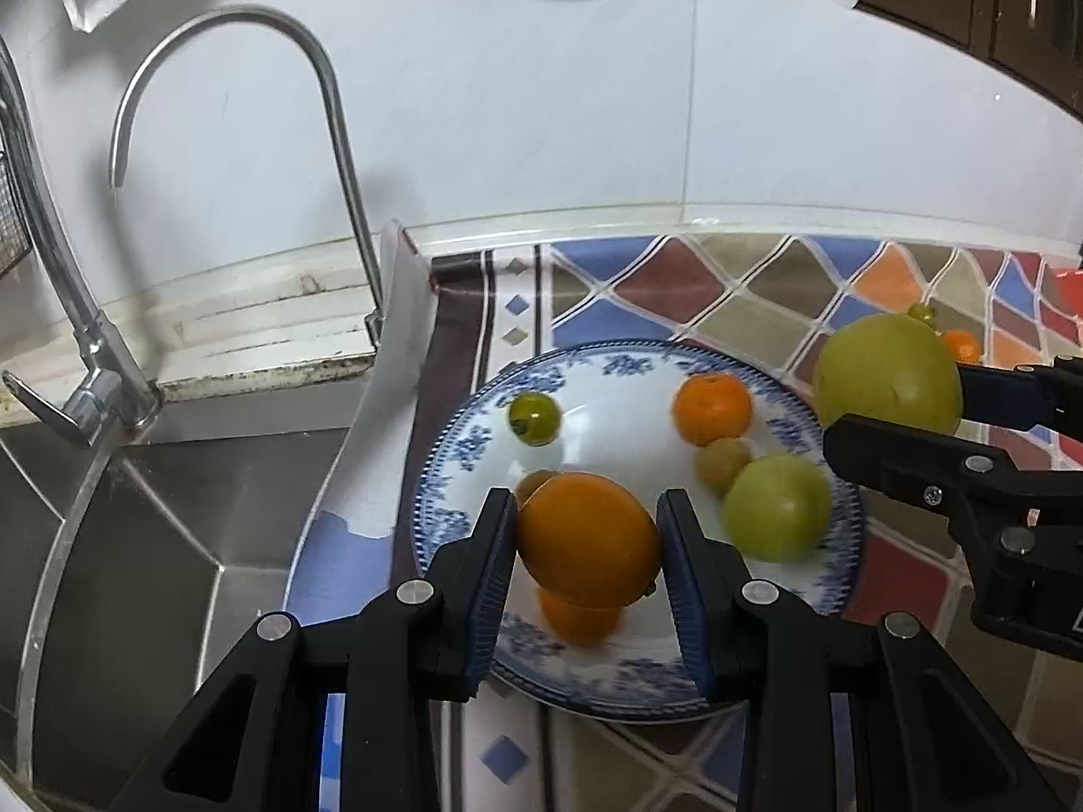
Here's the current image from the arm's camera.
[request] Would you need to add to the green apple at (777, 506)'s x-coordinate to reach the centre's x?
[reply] No.
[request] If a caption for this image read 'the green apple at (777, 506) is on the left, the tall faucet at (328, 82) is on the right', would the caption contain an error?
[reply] Yes.
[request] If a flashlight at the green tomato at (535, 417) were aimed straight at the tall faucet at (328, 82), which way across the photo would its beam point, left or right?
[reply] Left.
